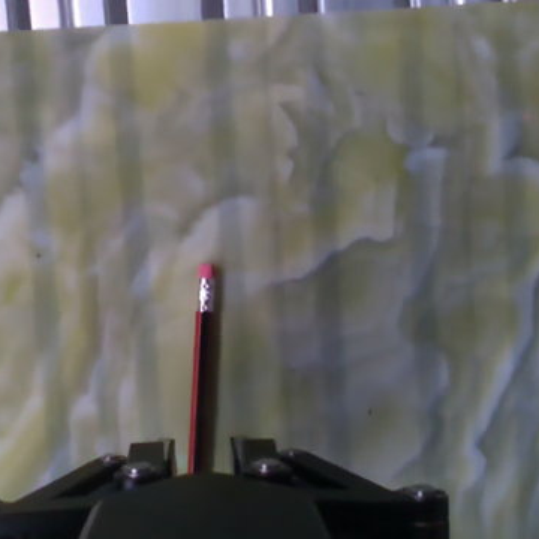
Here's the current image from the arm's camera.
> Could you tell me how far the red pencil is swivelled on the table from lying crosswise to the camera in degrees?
90°.
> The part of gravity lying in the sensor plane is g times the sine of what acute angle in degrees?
6°.
